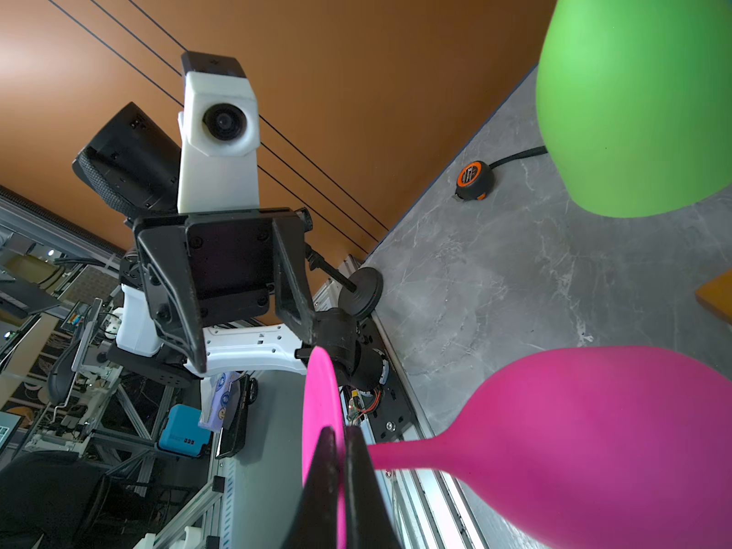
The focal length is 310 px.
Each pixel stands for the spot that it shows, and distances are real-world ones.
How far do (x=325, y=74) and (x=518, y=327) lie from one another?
1.645 feet

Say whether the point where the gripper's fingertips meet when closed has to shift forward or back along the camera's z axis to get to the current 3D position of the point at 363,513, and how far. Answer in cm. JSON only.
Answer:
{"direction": "back", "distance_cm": 3.2}

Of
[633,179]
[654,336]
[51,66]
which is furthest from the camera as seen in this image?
[51,66]

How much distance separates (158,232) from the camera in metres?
0.15

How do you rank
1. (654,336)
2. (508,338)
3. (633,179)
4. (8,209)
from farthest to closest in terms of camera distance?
(8,209), (508,338), (654,336), (633,179)

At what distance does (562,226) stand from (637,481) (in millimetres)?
355

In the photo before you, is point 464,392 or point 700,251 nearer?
point 700,251

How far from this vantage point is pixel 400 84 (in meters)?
0.59

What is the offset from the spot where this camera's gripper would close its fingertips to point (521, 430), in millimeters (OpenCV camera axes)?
(66, 6, 24)

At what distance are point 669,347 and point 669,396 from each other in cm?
22.0

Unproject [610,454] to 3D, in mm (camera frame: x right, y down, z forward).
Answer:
(81, 57, 113)

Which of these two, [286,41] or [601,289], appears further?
[286,41]

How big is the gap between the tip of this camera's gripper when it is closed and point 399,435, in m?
0.37

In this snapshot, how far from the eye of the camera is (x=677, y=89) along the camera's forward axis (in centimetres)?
13.8

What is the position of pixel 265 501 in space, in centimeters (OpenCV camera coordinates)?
(-18.4, 38.3, 55.3)

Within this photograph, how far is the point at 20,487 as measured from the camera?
157.3 centimetres

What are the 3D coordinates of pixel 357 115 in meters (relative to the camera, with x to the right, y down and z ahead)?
(-0.019, -0.293, 0.596)

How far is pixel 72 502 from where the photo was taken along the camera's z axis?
1.69m

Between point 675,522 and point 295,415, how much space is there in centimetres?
58.4

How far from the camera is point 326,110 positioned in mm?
577

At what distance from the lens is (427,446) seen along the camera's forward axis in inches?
4.85

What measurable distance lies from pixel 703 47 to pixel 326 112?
53.5cm

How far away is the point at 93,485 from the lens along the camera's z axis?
1797mm

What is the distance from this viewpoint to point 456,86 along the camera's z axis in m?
0.62

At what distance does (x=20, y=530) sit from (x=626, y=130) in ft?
8.81

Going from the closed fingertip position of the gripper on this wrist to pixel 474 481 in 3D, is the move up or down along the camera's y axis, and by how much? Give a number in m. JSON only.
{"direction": "down", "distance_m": 0.025}
